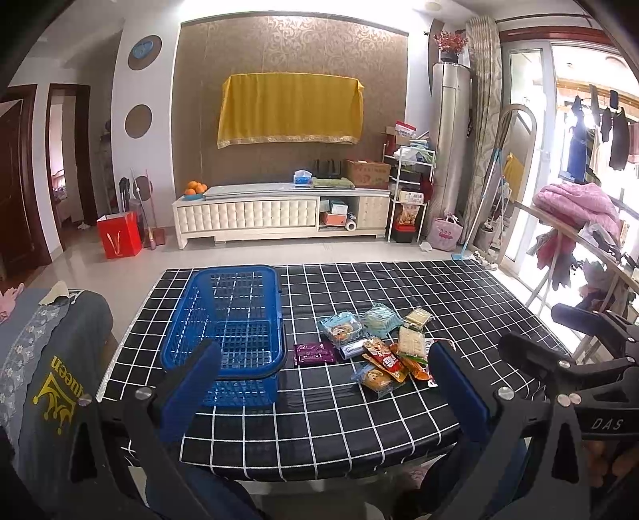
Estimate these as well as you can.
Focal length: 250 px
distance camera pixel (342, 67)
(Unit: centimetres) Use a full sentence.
The depth of pixel (342, 67) is 155.7cm.
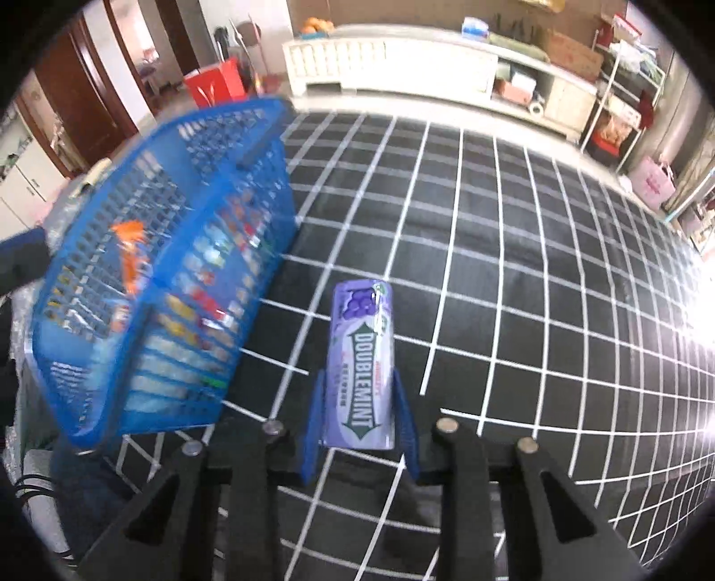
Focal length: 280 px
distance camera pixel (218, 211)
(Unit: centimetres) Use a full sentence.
The depth of pixel (218, 211) is 15.1cm.
